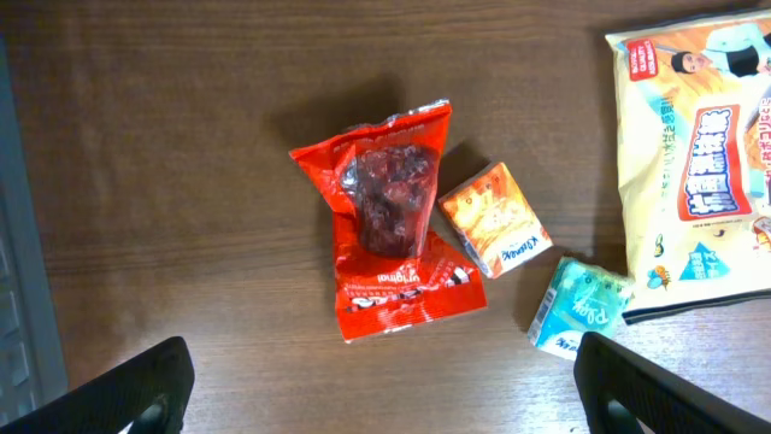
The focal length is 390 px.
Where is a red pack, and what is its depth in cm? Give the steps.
Position in the image: (407, 281)
Endpoints: (368, 125), (425, 321)
Size in the image = sqrt((425 - 368)^2 + (321 - 125)^2) = 204 px
True size ≈ 14.3 cm
Depth = focal length * true size / size in the image = 390 * 14.3 / 204 = 27.3 cm
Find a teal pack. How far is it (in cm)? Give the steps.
Position in the image: (587, 295)
Endpoints: (560, 356), (600, 267)
Size in the image = sqrt((600 - 560)^2 + (356 - 267)^2) = 98 px
True size ≈ 7.6 cm
Depth = focal length * true size / size in the image = 390 * 7.6 / 98 = 30.2 cm
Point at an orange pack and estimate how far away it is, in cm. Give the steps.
Position in the image: (504, 236)
Endpoints: (468, 180), (520, 263)
Size in the image = sqrt((520 - 468)^2 + (263 - 180)^2) = 98 px
True size ≈ 7.3 cm
Depth = focal length * true size / size in the image = 390 * 7.3 / 98 = 29.1 cm
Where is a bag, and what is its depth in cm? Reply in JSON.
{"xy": [692, 65], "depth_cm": 27.1}
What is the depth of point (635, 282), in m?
0.299
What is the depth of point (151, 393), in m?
0.079
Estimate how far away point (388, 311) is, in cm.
29.1
